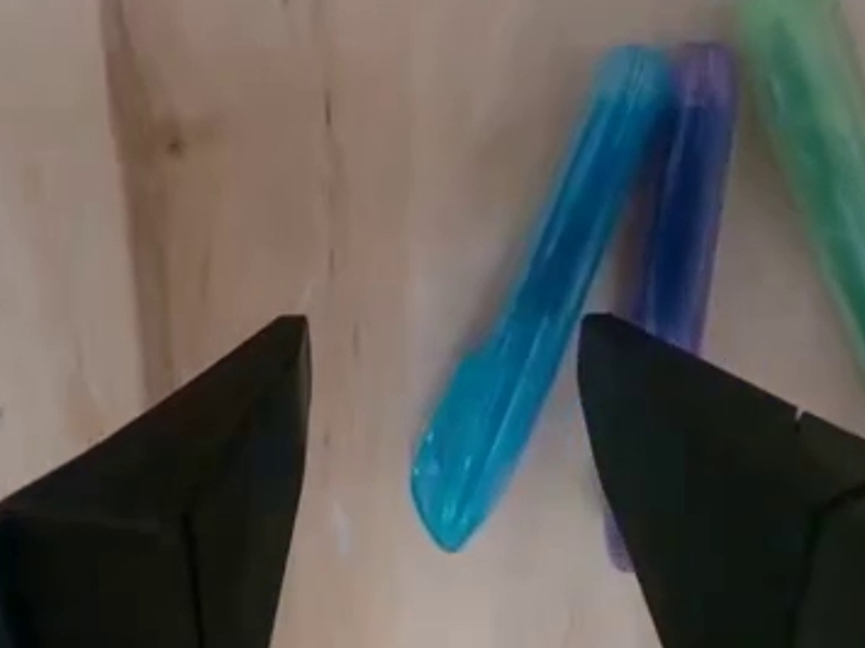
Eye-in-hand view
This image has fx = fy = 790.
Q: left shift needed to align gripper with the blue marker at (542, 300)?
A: nope
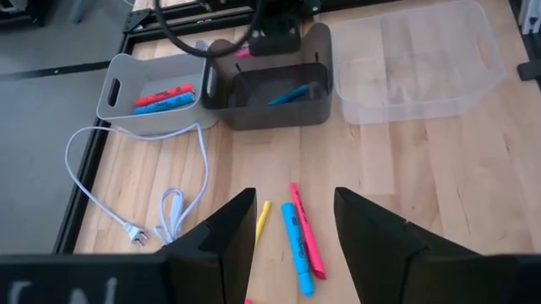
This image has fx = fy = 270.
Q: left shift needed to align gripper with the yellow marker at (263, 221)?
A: yep
